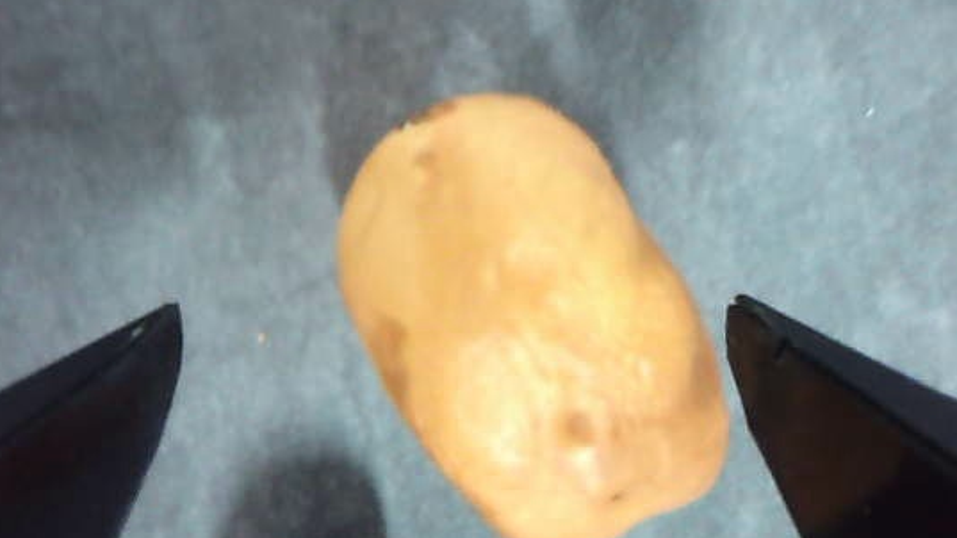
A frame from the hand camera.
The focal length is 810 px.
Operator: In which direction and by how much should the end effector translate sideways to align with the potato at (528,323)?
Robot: Right 1.2 cm
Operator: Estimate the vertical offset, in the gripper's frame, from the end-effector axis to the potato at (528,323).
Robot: Up 0.1 cm
